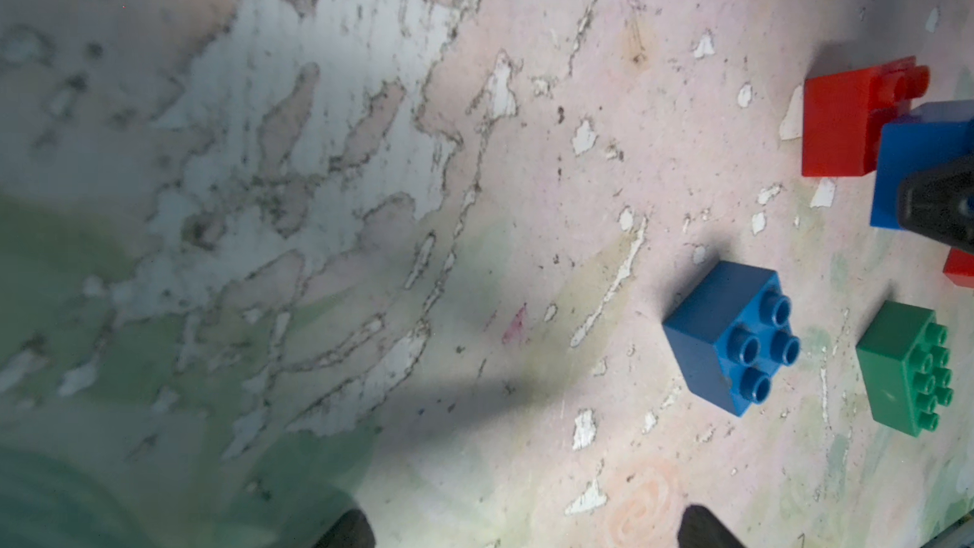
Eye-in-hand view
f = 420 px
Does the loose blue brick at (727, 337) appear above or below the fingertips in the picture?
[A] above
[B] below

A

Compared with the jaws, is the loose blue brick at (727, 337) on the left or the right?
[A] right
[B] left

A

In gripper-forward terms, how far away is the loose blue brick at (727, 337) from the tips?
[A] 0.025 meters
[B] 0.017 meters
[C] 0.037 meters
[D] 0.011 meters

C

